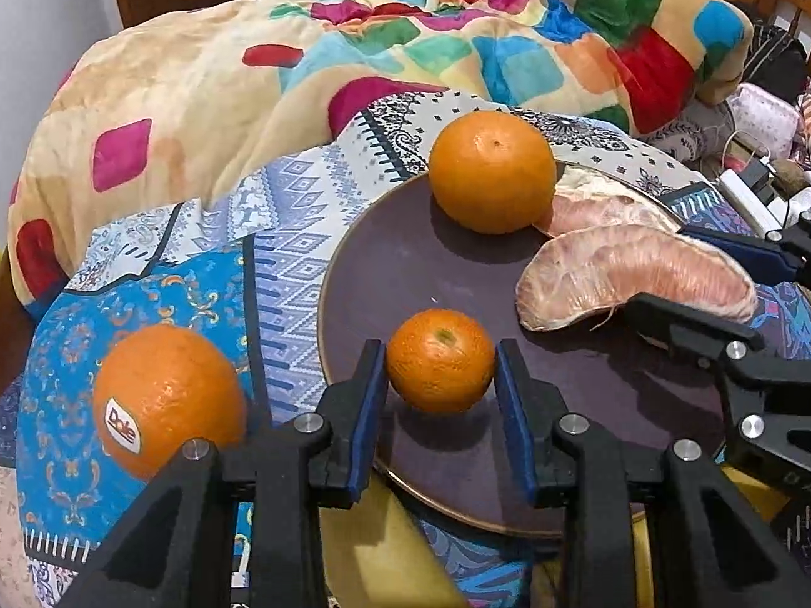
[request] Compared with the small orange @ (440, 357), is the tangerine @ (492, 167) the object that calls for a narrower grip from the robot hand?
A) yes
B) no
[reply] B
[request] Which one could be packed into the other's tight-fitting case, the tangerine @ (492, 167) or the small orange @ (440, 357)?
A) the small orange
B) the tangerine
[reply] A
[request] If a fog effect that thickens with distance were added to this image, which of the small orange @ (440, 357) or the tangerine @ (492, 167) would look more washed out?
A) the tangerine
B) the small orange
[reply] A
